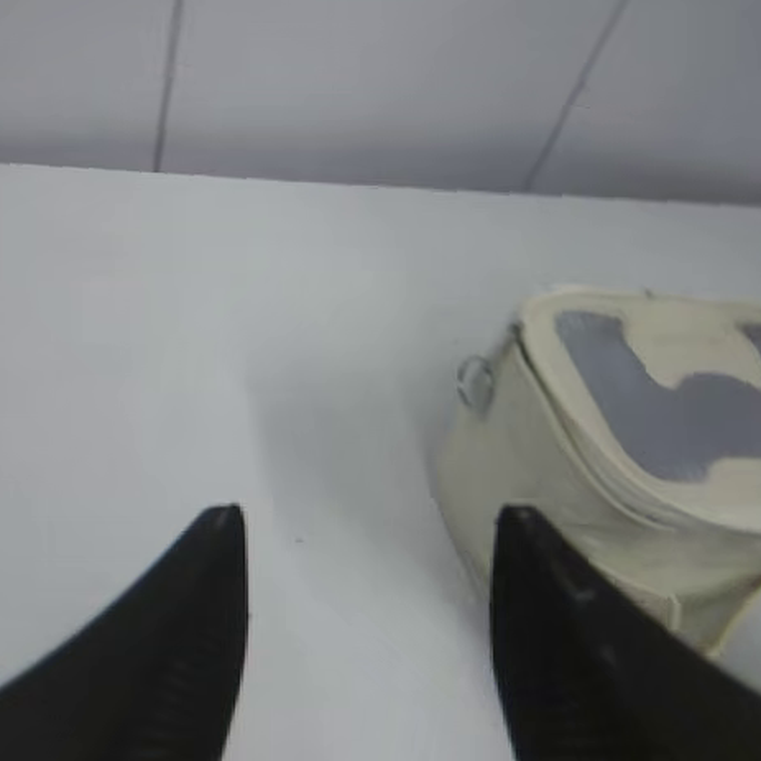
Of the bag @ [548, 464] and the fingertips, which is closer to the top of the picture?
The bag @ [548, 464].
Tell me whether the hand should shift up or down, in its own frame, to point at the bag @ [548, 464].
Down.
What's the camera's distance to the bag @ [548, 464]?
37.7 centimetres.
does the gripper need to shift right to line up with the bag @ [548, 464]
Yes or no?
Yes.
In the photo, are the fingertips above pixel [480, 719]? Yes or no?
Yes.
